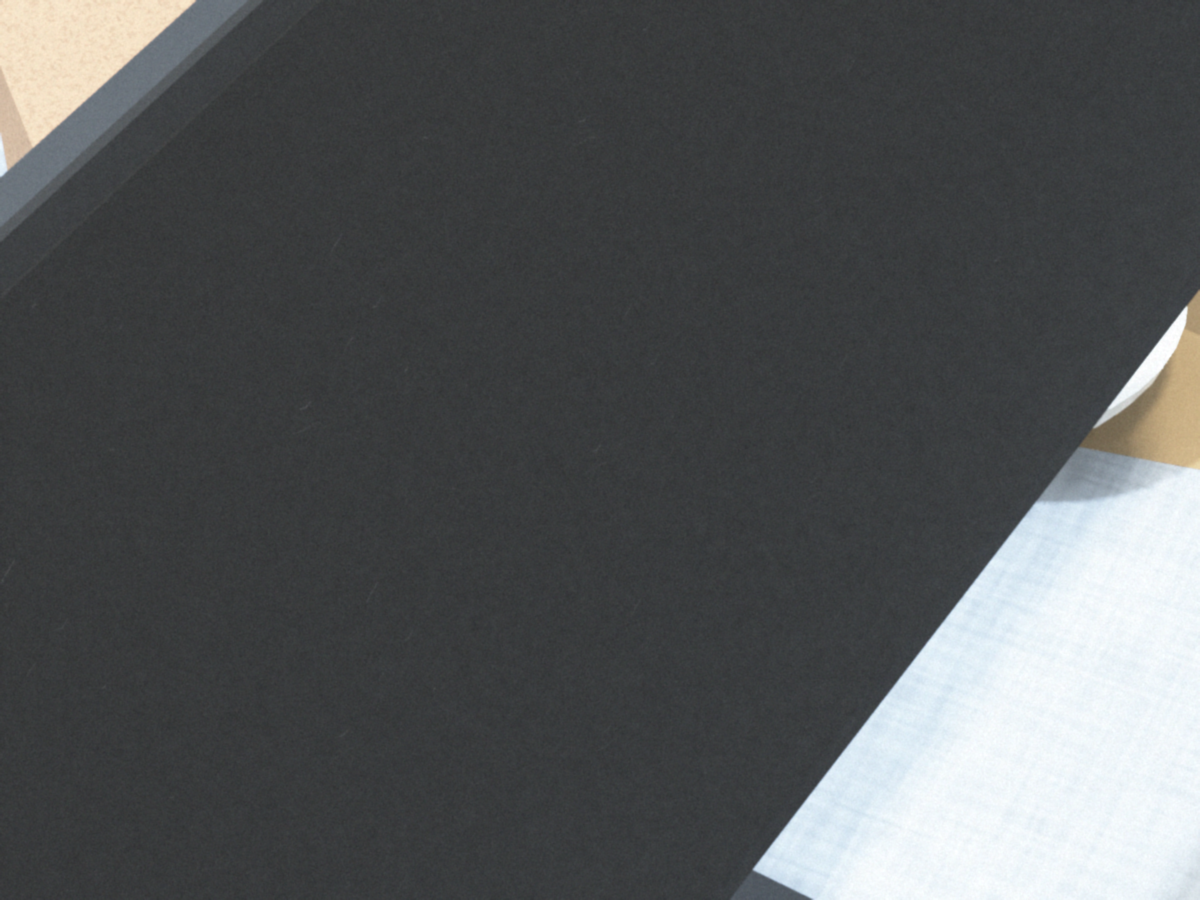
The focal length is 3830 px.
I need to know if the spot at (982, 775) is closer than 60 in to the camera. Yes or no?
Yes.
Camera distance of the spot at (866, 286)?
30.1 in.
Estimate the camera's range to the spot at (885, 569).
33.1 in.
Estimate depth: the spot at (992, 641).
40.2 in.
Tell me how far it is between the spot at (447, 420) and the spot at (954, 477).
10.0 in.
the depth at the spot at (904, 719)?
39.5 in.
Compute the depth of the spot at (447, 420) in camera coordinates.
24.6 in.
